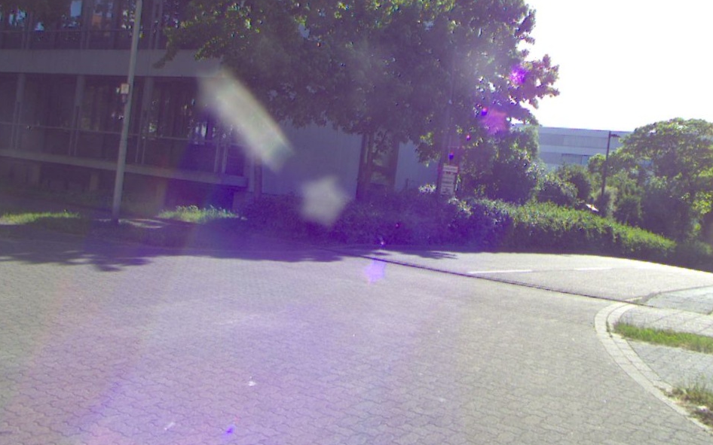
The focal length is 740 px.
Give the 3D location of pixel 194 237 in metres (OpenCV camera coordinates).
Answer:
(-3.19, 0.28, 15.12)

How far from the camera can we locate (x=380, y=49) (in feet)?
60.5

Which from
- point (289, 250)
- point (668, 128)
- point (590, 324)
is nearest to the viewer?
point (590, 324)

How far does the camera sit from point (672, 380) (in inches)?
252

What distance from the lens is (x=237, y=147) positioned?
2384cm

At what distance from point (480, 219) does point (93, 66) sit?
15.6 metres

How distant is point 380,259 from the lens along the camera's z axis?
14.4m

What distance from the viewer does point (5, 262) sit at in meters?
9.62

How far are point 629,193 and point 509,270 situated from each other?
35189 millimetres

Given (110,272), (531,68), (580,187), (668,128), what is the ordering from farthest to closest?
1. (668,128)
2. (580,187)
3. (531,68)
4. (110,272)

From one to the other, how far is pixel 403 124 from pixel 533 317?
10168mm

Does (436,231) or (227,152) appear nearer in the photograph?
(436,231)

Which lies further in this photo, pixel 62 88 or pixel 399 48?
pixel 62 88

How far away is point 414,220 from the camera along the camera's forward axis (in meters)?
18.0

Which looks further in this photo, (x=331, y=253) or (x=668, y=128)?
(x=668, y=128)

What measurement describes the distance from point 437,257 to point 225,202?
10.5 meters

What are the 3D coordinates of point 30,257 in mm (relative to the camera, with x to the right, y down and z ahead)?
(-4284, 436, 10178)

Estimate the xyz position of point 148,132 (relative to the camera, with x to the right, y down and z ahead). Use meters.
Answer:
(-7.01, -2.98, 25.88)

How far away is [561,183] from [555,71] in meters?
8.63

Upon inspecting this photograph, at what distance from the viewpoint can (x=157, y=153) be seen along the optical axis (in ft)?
89.3

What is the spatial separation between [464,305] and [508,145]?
15370mm

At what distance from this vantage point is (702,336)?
8608mm

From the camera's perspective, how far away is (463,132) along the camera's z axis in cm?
2292
